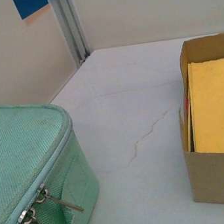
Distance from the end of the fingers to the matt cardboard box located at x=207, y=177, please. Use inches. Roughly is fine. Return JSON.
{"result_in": 5}
